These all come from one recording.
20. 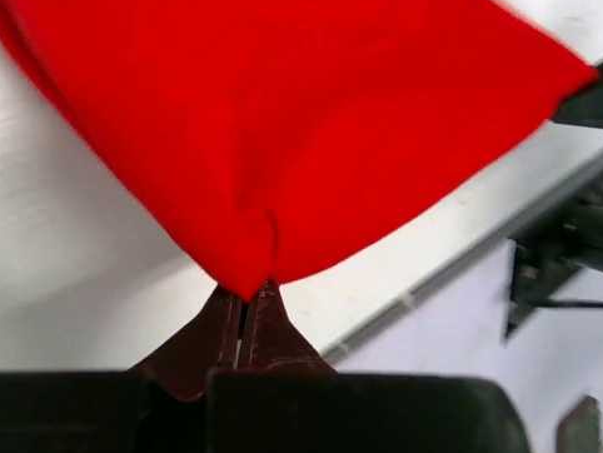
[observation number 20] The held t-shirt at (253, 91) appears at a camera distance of 21.0 centimeters.
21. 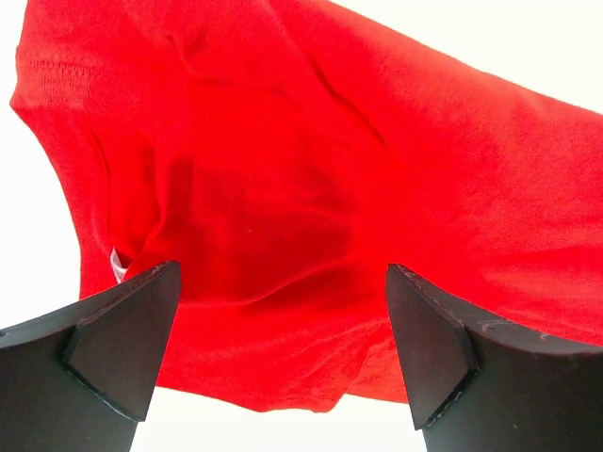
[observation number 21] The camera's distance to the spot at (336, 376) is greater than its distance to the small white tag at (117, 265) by 5.3 centimeters.
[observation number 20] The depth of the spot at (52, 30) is 17.2 centimeters.
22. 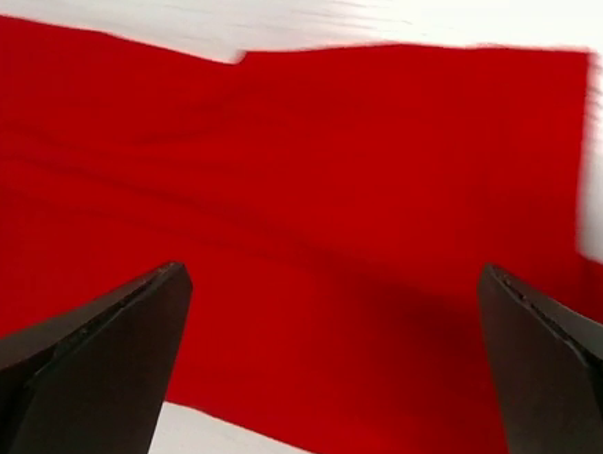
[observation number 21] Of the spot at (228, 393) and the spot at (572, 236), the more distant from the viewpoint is the spot at (228, 393).
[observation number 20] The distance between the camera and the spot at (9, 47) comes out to 17.1 centimeters.
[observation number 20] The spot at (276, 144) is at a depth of 20.4 centimeters.
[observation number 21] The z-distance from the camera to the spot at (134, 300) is 11.0 centimeters.
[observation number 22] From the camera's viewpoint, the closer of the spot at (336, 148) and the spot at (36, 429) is the spot at (36, 429).
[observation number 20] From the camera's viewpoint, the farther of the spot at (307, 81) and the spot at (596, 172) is the spot at (596, 172).
